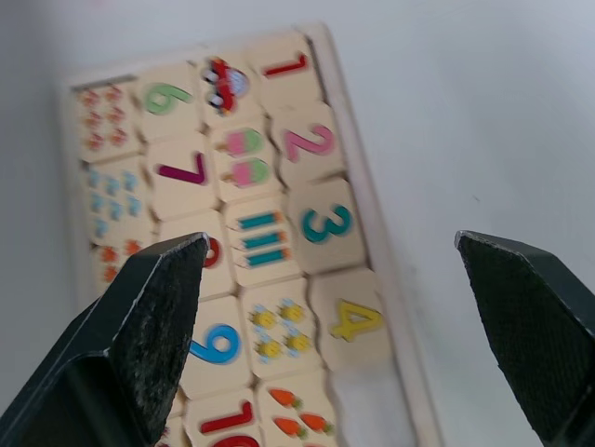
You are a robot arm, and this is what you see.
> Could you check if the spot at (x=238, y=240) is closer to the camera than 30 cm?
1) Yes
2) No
1
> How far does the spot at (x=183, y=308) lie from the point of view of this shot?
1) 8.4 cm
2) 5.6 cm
1
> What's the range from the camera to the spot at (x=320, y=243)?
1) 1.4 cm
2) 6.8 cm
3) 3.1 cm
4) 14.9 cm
4
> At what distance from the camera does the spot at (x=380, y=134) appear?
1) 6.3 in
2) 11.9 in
1
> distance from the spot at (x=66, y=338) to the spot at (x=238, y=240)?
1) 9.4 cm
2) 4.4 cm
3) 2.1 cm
1
